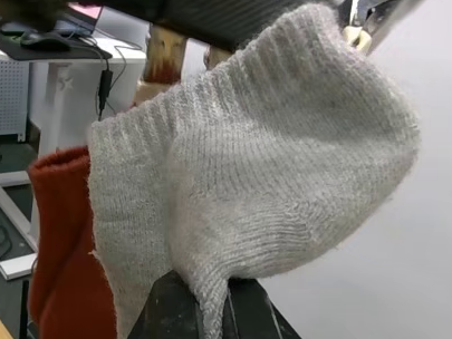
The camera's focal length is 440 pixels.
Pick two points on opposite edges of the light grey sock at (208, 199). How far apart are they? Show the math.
Actual size ≈ 8.1 cm
Endpoints: (116, 311), (343, 38)
Apparent size = √((343 − 116)² + (311 − 38)²) = 355 px
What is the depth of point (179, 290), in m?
0.076
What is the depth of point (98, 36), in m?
1.057
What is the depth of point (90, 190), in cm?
10.9
